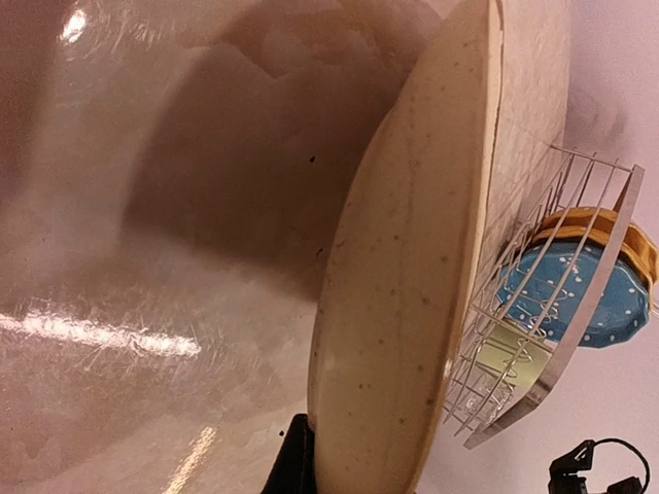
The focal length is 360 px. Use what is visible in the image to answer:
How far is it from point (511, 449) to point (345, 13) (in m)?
1.02

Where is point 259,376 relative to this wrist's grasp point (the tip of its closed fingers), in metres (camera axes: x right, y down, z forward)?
(-0.032, 0.005, 0.055)

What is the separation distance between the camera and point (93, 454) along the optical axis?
0.318 ft

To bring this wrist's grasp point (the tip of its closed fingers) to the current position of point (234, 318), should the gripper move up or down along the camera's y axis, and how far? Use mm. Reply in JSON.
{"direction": "up", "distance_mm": 27}

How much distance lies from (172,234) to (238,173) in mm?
23

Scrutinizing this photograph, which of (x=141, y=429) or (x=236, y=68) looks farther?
(x=141, y=429)

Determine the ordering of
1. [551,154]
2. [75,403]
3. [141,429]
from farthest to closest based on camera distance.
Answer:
1. [551,154]
2. [141,429]
3. [75,403]

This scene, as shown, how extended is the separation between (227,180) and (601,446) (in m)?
1.06

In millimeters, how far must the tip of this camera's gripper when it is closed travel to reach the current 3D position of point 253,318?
50

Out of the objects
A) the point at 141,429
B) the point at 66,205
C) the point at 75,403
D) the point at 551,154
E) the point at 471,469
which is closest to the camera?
the point at 66,205

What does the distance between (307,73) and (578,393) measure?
100.6cm

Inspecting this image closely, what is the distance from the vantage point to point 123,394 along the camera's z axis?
0.10m

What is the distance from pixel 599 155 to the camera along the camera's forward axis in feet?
1.33

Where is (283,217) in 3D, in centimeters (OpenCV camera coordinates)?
(-1.5, -0.9, 11.3)

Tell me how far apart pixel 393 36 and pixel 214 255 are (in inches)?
3.53

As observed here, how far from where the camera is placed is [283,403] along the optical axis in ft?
0.59

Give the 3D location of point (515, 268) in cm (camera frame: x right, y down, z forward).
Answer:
(20.4, 2.3, 36.7)

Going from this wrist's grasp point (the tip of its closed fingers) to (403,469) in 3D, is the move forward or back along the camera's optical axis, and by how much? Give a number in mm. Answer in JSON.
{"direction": "back", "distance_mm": 45}

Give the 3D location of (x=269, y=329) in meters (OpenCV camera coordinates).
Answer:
(-0.024, 0.032, 0.137)

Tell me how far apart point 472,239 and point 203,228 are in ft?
0.23

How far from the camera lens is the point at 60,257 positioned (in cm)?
6.6

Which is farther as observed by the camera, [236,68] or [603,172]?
[603,172]

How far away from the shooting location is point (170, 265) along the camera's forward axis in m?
0.09

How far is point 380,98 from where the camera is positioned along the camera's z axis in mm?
116

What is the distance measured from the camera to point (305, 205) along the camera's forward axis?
0.384 ft

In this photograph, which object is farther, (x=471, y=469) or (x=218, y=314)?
(x=471, y=469)

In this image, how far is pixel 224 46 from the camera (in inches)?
2.78
